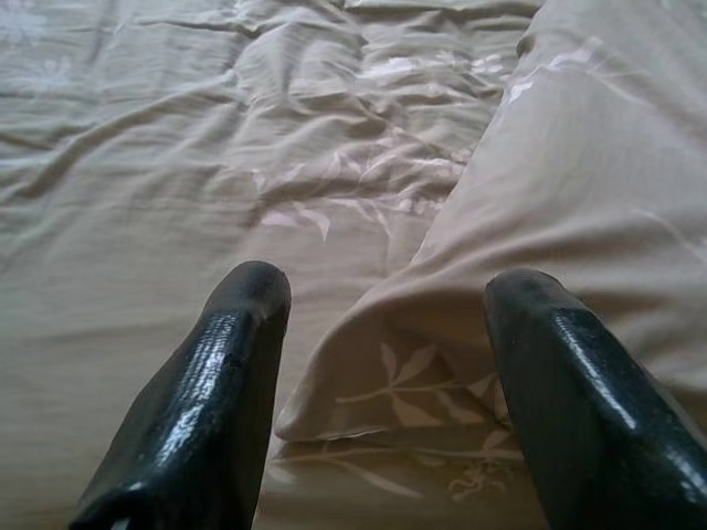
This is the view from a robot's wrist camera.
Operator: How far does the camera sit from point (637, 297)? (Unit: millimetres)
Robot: Around 237 millimetres.
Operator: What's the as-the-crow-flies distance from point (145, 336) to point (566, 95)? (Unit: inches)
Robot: Around 14.1 inches.
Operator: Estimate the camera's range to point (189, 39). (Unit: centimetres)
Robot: Around 46.7 centimetres.
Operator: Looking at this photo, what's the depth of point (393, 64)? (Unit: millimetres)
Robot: Around 494 millimetres.
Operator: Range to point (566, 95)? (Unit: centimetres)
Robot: Around 34.7 centimetres.
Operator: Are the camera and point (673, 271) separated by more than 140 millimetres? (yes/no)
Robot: Yes.
